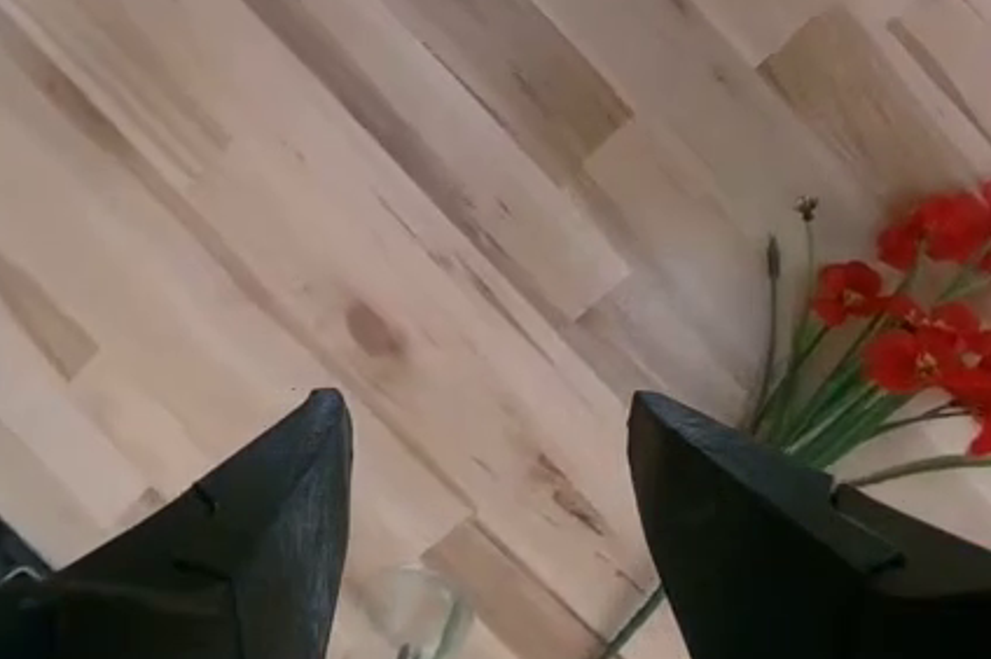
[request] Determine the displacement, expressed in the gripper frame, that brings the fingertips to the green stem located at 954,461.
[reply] Shift 205 mm to the right, 120 mm down and 169 mm forward.
